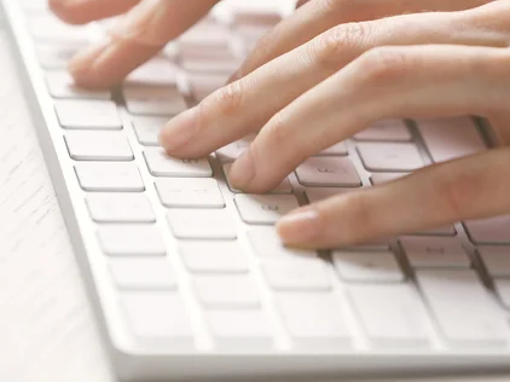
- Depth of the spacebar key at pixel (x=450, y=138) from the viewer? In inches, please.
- 15.7 in
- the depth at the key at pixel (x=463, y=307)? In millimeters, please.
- 335 mm
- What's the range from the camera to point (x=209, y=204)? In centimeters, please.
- 35.4 cm
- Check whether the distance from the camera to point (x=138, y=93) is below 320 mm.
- no
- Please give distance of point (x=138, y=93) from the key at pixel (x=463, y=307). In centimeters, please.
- 11.3 cm
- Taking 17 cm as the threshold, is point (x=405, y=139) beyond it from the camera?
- yes
